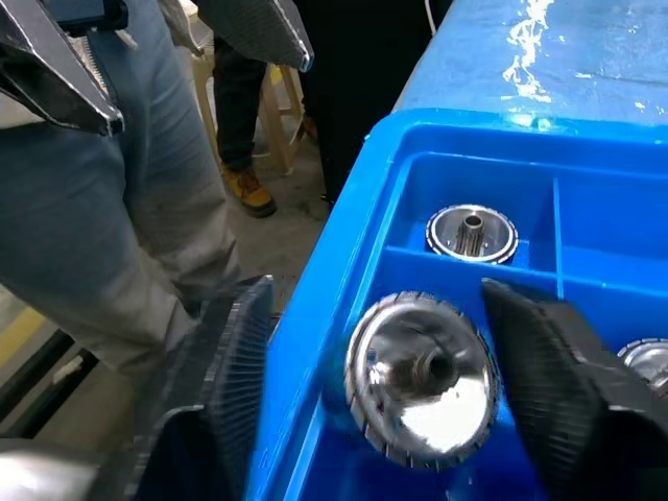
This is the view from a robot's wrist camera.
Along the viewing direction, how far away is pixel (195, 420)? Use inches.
2.4

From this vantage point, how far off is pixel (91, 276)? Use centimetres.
48.0

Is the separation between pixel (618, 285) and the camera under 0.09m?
no

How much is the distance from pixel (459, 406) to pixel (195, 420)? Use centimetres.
5.8

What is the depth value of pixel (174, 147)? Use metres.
0.528

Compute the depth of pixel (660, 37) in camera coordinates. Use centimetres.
30.9

